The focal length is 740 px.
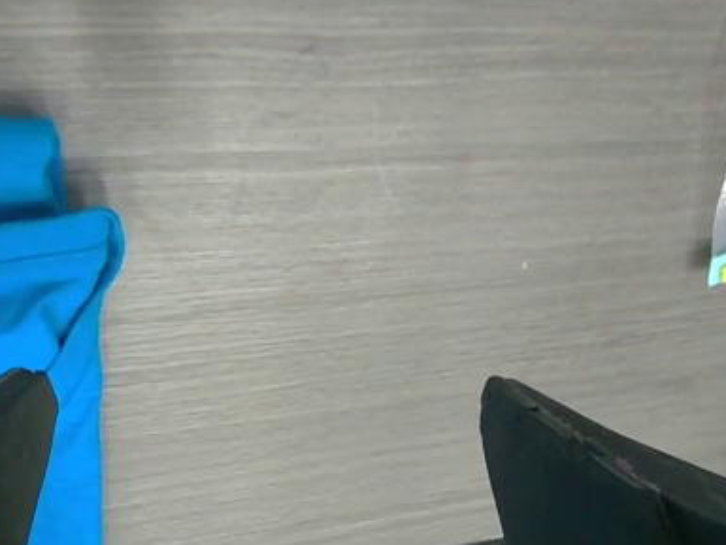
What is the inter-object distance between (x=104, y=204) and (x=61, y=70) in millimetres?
53

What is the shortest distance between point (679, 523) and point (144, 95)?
24.5 centimetres

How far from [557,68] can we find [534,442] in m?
0.259

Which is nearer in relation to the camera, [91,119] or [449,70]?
[91,119]

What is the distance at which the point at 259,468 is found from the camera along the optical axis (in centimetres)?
35.8

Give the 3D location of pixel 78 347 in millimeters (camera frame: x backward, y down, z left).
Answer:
(-277, 29, 111)

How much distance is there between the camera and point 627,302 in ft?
1.360

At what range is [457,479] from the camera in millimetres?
414

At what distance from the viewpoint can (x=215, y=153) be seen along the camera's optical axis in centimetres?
29.5

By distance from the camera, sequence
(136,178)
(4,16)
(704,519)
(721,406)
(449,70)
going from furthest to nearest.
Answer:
(721,406) > (449,70) > (136,178) > (4,16) > (704,519)

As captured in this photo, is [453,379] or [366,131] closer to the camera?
[366,131]

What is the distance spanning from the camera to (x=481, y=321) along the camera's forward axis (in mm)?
380

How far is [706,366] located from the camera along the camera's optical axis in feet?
1.509

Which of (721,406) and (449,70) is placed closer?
(449,70)

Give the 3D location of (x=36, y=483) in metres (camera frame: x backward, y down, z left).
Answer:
(-0.132, 0.040, 0.061)

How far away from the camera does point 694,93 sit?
38.1 centimetres

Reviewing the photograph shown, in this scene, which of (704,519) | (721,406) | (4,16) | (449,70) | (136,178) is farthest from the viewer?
(721,406)

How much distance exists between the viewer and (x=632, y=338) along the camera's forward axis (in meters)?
0.426

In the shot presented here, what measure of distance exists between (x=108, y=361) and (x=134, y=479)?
0.211ft

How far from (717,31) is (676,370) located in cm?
18.9

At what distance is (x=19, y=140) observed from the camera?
9.56 inches

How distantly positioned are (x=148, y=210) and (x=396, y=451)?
0.186 m

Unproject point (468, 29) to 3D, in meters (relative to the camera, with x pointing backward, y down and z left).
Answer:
(-0.321, -0.102, -0.043)
